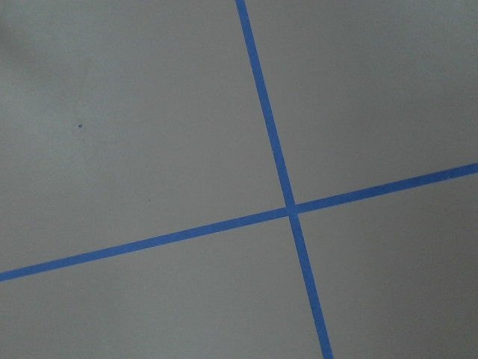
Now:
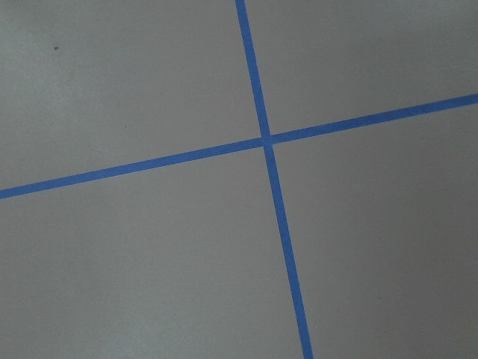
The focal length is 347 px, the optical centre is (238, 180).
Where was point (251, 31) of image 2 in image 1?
[270, 102]
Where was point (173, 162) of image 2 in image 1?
[198, 235]
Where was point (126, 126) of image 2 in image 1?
[150, 200]
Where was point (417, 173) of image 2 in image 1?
[451, 239]
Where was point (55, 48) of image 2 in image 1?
[79, 126]
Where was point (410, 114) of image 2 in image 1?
[438, 178]
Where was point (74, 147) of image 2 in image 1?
[99, 223]
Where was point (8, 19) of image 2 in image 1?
[34, 99]
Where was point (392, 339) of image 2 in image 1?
out of view
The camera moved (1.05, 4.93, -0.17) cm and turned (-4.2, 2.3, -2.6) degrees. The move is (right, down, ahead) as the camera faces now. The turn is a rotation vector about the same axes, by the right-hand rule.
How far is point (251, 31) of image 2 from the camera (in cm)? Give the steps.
In image 1: (270, 102)
Lens distortion: small
With the camera's turn undone = (270, 102) rotated by (4.2, -2.3, 2.6) degrees = (261, 76)
Disparity in y = 76 − 31 = 45 px
Pixels from centre = 76 − 180 = -104 px
Depth = (focal length × move down − pixels from centre × move ahead) / disparity = (347 × 4.93 − (-104) × (-0.17)) / 45 = (1710.71 − 17.68) / 45 = 1693.03 / 45 = 37.6 cm
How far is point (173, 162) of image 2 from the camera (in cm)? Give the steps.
In image 1: (198, 235)
Lens distortion: small
With the camera's turn undone = (198, 235) rotated by (4.2, -2.3, 2.6) degrees = (182, 207)
Disparity in y = 207 − 162 = 45 px
Pixels from centre = 207 − 180 = 27 px
Depth = (focal length × move down − pixels from centre × move ahead) / disparity = (347 × 4.93 − 27 × (-0.17)) / 45 = (1710.71 − (-4.59)) / 45 = 1715.3 / 45 = 38.1 cm
